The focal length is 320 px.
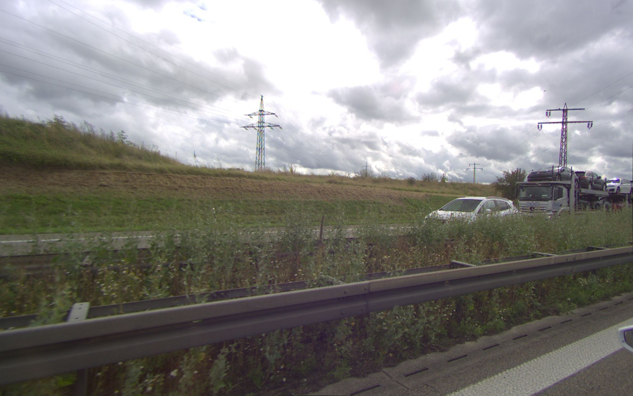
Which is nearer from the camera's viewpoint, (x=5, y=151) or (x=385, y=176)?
(x=5, y=151)

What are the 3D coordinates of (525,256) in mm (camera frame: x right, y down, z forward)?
(2779, 731, 4365)

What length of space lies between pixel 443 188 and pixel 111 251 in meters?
33.8

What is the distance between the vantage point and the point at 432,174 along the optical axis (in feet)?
139

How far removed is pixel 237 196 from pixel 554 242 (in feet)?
54.8

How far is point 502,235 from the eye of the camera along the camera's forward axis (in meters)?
6.32

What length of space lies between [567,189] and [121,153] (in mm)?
29947

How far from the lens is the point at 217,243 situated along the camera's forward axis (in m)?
3.41

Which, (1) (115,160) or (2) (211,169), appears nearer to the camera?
(1) (115,160)

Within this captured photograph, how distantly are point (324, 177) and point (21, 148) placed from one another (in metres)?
20.3

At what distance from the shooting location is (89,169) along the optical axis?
17677 millimetres

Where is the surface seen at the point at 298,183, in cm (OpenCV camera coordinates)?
(-147, -114, 2365)

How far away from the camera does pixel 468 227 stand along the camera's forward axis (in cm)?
721

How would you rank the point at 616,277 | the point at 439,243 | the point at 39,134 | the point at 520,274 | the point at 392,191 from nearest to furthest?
1. the point at 520,274
2. the point at 439,243
3. the point at 616,277
4. the point at 39,134
5. the point at 392,191

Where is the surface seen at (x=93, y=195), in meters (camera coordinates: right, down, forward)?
(-11.24, -0.21, 16.19)

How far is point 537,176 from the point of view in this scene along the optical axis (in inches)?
879

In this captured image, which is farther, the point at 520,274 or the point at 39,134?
the point at 39,134

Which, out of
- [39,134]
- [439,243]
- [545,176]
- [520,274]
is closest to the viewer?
[520,274]

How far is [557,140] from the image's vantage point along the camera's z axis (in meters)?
51.9

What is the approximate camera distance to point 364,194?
2545 centimetres

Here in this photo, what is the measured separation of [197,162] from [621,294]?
81.3 ft

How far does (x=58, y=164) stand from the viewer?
17208 millimetres

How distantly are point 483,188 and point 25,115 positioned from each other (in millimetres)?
43874
